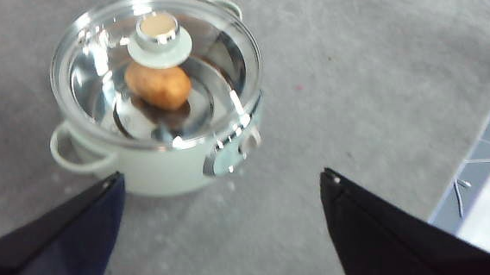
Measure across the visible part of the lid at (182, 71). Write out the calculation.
Real size ≈ 23.7 cm
Edge pixels: (51, 71), (260, 71)
Apparent size = 260 - 51 = 209 px
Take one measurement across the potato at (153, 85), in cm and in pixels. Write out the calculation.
Real size ≈ 8.6 cm
Edge pixels: (127, 83), (190, 90)
Apparent size = sqrt((190 - 127)^2 + (90 - 83)^2) = 63 px
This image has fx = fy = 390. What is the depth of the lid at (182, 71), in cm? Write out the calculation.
Depth = focal length * real size / apparent size = 390 * 23.7 / 209 = 44.2 cm
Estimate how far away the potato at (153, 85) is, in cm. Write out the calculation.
Depth = focal length * real size / apparent size = 390 * 8.6 / 63 = 53.2 cm
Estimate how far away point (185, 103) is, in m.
0.558
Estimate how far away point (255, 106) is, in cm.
45.3
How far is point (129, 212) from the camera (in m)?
0.491
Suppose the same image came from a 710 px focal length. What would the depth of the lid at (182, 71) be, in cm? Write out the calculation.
Depth = focal length * real size / apparent size = 710 * 23.7 / 209 = 80.5 cm
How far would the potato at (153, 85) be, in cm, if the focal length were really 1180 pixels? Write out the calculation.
Depth = focal length * real size / apparent size = 1180 * 8.6 / 63 = 161.1 cm
